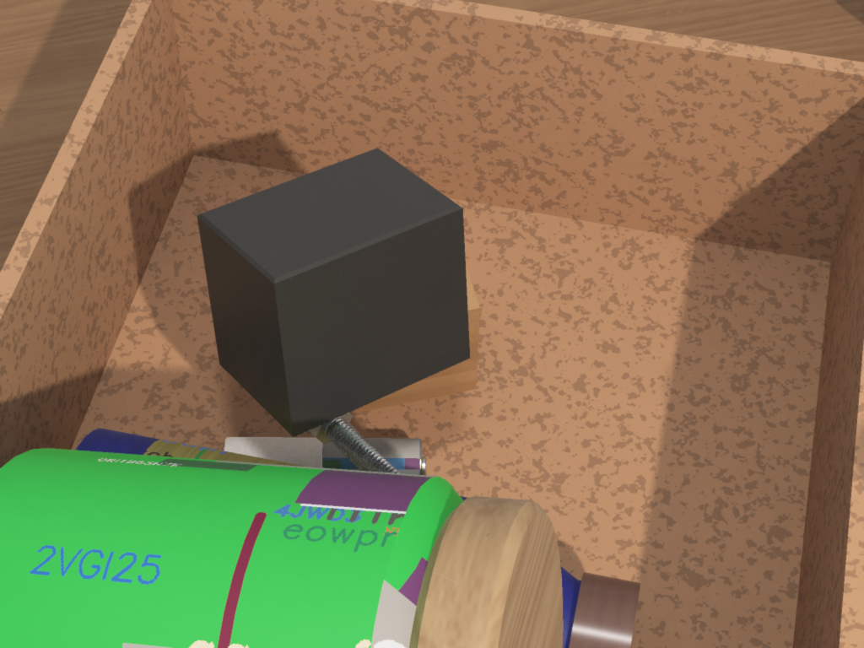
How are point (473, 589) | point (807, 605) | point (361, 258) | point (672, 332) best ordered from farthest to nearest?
1. point (672, 332)
2. point (807, 605)
3. point (361, 258)
4. point (473, 589)

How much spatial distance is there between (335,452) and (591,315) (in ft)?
0.295

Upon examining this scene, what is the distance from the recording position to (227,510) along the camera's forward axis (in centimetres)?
30.6

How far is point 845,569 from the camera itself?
350mm

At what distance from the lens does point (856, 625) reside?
34.2 centimetres

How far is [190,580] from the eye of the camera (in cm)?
29.6

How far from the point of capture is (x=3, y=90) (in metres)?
0.542

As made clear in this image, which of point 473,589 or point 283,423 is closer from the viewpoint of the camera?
point 473,589

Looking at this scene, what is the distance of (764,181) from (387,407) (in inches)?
4.77

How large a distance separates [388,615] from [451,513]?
2.8 centimetres

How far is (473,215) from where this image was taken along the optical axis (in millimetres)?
504

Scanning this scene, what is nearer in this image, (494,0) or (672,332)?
(672,332)

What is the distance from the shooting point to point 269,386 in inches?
15.10

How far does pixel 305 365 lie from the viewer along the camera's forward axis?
0.375 m

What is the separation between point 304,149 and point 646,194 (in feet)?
0.330

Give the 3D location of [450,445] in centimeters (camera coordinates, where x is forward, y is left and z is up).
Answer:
(45.5, -0.5, -3.2)

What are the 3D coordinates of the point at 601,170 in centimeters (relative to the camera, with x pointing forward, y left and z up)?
(48.6, -4.8, 4.3)

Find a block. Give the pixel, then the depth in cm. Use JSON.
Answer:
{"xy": [337, 288], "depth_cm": 37.0}
